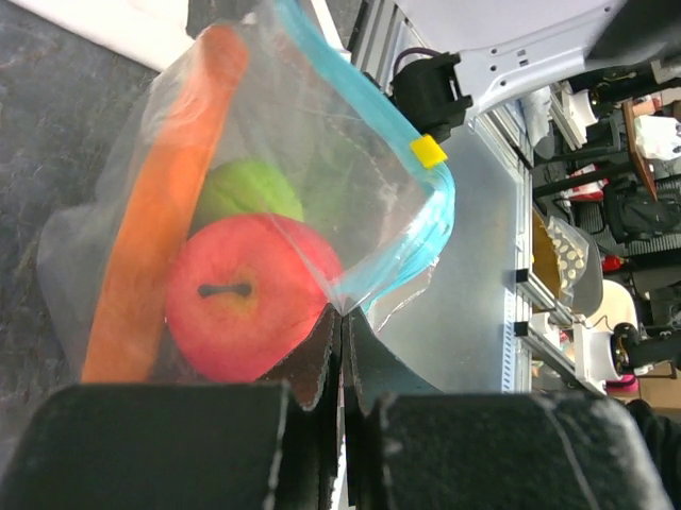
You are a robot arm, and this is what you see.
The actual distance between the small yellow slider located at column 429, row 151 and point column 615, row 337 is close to 96.2 centimeters.
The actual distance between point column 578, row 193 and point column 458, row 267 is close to 368.0 centimeters.
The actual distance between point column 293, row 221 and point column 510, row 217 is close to 81.8 centimeters.
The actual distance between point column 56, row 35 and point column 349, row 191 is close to 30.0 centimeters.
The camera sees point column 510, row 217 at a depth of 88.5 centimeters.
